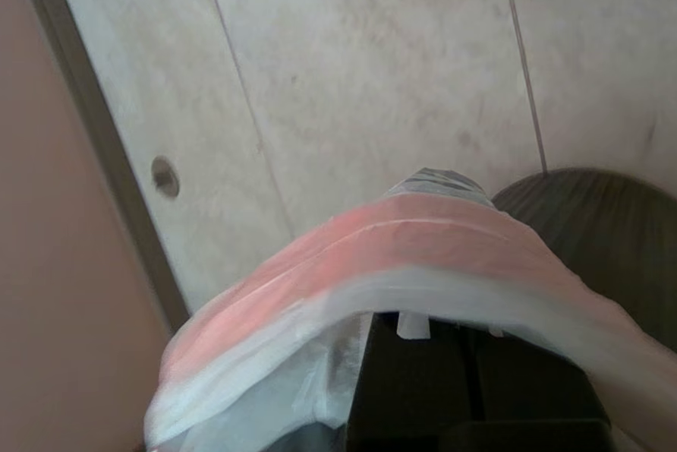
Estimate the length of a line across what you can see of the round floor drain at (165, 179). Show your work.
True size ≈ 5.9 cm
Opposite edges: (154, 158), (174, 197)
Apparent size = sqrt((174 - 154)^2 + (197 - 158)^2) = 44 px
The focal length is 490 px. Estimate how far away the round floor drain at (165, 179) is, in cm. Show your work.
Depth = focal length * true size / apparent size = 490 * 5.9 / 44 = 65.7 cm
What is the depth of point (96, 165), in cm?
69.4
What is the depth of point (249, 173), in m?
0.550
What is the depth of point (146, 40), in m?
0.583
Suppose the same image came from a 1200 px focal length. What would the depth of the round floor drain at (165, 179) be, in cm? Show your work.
Depth = focal length * true size / apparent size = 1200 * 5.9 / 44 = 160.9 cm
